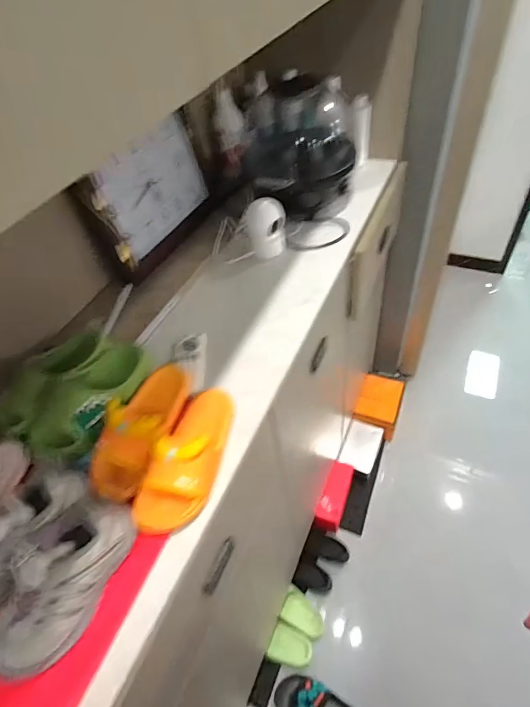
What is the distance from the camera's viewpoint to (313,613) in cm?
123.0

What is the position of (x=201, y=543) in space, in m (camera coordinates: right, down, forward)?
(-0.076, 0.225, 0.491)

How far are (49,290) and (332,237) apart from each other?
61.0 cm

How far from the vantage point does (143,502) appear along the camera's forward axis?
0.49 m

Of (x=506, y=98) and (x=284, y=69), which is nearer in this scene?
(x=284, y=69)

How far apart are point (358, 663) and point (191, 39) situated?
87.29 inches

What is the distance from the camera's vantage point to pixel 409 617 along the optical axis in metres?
1.79

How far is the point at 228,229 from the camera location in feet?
2.79

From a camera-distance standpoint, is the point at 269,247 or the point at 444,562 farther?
the point at 444,562

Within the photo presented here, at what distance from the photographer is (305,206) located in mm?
843

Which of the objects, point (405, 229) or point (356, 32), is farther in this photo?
point (405, 229)

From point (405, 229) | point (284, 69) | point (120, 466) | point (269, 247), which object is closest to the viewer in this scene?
point (120, 466)

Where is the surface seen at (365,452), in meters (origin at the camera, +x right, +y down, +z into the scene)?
(0.367, 0.359, 1.502)

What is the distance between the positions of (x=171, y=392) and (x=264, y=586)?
81.4 cm

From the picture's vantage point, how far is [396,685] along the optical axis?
5.538 ft

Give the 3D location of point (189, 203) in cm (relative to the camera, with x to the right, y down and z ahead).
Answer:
(-15.7, -31.1, 83.2)

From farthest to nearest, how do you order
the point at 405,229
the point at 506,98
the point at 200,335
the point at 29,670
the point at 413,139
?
the point at 506,98 → the point at 405,229 → the point at 413,139 → the point at 200,335 → the point at 29,670

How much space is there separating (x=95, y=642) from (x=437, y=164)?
120.0 centimetres

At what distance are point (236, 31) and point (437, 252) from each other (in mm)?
864

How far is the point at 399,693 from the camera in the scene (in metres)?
1.67

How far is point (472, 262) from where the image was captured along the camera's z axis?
213.6 centimetres

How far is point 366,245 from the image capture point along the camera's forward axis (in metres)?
0.87

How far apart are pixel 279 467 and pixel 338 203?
55.9 cm
